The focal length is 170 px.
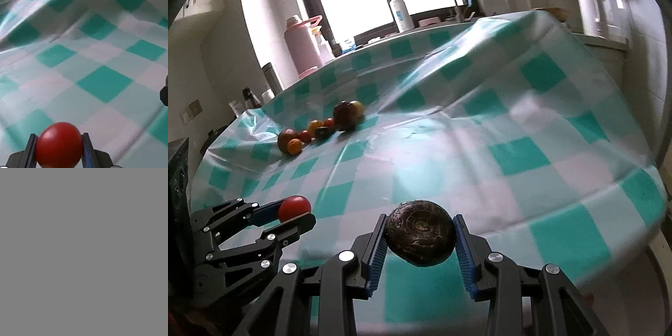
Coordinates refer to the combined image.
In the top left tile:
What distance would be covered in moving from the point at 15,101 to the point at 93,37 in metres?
0.19

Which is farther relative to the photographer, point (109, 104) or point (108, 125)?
point (109, 104)

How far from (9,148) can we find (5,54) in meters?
0.23

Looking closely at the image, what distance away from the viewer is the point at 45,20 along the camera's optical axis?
0.34 metres

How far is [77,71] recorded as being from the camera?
246 mm

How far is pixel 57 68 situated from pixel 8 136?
0.13 m

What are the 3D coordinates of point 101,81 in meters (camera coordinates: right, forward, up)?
(0.024, 0.226, 0.004)

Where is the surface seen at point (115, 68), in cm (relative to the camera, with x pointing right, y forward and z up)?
(4.6, 24.5, 2.3)

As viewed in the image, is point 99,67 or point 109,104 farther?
point 99,67

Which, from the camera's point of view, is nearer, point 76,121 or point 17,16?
point 76,121

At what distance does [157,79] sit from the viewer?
21.8cm

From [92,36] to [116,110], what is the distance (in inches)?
7.44

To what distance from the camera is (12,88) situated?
23.5 cm

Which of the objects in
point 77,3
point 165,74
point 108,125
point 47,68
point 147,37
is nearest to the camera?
point 108,125

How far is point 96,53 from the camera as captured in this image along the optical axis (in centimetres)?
28.0

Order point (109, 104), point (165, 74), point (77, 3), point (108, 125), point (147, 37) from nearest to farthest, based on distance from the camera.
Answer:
point (108, 125), point (109, 104), point (165, 74), point (147, 37), point (77, 3)

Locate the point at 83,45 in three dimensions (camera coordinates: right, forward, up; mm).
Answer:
(0, 306, 70)

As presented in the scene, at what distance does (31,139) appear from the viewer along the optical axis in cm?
10.1

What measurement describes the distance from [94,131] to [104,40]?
0.641 feet

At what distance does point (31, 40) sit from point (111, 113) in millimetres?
246

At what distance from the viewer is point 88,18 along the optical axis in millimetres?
342

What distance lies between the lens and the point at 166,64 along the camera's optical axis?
0.24 m

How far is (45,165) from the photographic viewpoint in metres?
0.09
